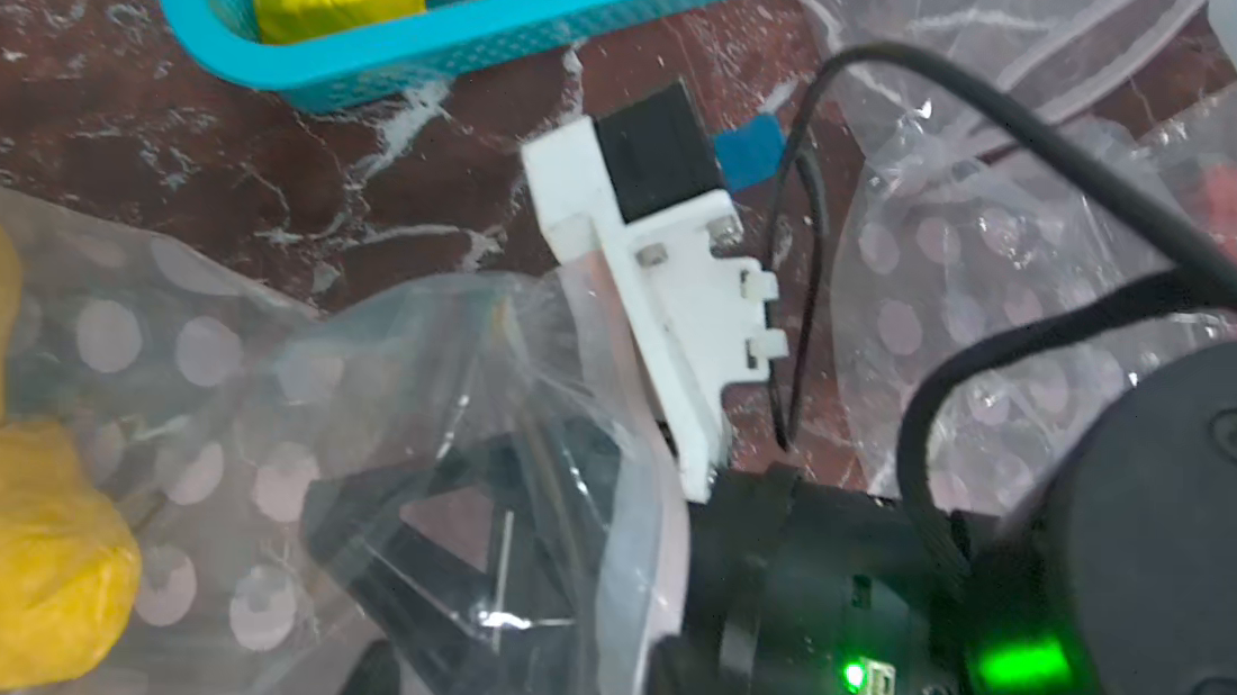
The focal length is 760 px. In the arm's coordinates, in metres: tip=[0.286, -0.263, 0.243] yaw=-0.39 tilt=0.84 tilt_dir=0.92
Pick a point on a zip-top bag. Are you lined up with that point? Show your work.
Zip-top bag: pixel (196, 385)
Going straight down, the gripper lands at: (365, 563)
Offset right in the image ≈ -0.072 m
Offset up in the image ≈ 0.064 m
Image right, in the arm's axes = (cos(yaw), sin(yaw)) = (cos(-0.39), sin(-0.39)) = (0.925, -0.380)
Image up, in the arm's axes = (-sin(yaw), cos(yaw)) = (0.380, 0.925)
Move = offset right * image right + offset up * image up = -0.072 * (0.925, -0.380) + 0.064 * (0.380, 0.925) = (-0.042, 0.087) m
Goal = tip + move = (0.286, -0.263) + (-0.042, 0.087) = (0.244, -0.176) m
Length of the move = sqrt((-0.042)^2 + 0.087^2) = 0.097 m
Lined up (within 0.02 m)? 0.097 >= 0.02, so no
